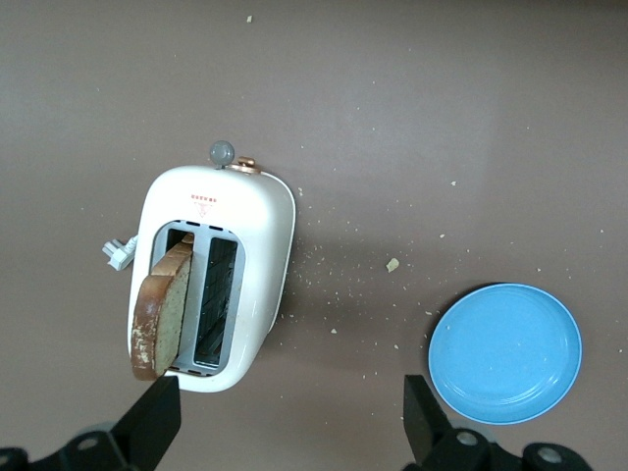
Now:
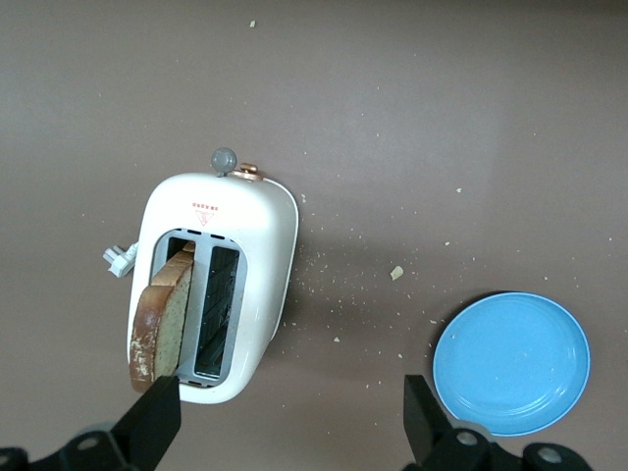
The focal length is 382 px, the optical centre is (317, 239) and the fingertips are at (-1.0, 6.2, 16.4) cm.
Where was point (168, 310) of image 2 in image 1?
[168, 299]
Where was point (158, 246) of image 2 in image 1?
[157, 238]
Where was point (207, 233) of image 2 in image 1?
[206, 224]
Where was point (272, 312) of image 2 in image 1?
[270, 304]
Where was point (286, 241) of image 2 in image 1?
[283, 234]
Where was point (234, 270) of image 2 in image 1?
[232, 261]
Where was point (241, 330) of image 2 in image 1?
[240, 320]
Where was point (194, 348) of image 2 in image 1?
[194, 338]
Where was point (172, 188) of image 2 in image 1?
[171, 181]
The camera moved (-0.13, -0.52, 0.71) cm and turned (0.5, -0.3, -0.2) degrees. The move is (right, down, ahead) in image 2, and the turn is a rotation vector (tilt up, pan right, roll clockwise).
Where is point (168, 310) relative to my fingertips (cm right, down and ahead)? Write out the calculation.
Match in image 1: (168, 299)
Lens distortion: small
Corrected for the turn = (168, 299) rotated by (-0.5, 0.3, 0.2) degrees = (170, 302)
Shift in y = 302 - 310 = -8 px, too small to triangulate
Estimated depth: about 30.5 cm
Right of the camera = (x - centre x) * depth / focal length = (168 - 317) * 30.5 / 382 = -11.9 cm
Down from the camera = (y - centre y) * depth / focal length = (310 - 239) * 30.5 / 382 = 5.7 cm
From the fingertips = (right, down, depth) - fingertips = (-11.9, 5.7, 30.5) - (-1.0, 6.2, 16.4) = (-10.9, -0.5, 14.1) cm
If I closed now, would that point be between the fingertips? no
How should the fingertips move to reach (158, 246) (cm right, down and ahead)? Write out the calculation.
Match in image 1: (157, 238)
Lens distortion: small
Corrected for the turn = (157, 238) rotated by (-0.5, 0.3, 0.2) degrees = (159, 241)
Shift in y = 241 - 246 = -5 px, too small to triangulate
Estimated depth: about 34.8 cm
Right of the camera = (x - centre x) * depth / focal length = (158 - 317) * 34.8 / 382 = -14.5 cm
Down from the camera = (y - centre y) * depth / focal length = (246 - 239) * 34.8 / 382 = 0.6 cm
From the fingertips = (right, down, depth) - fingertips = (-14.5, 0.6, 34.8) - (-1.0, 6.2, 16.4) = (-13.5, -5.6, 18.4) cm
If I closed now, would that point be between the fingertips? no
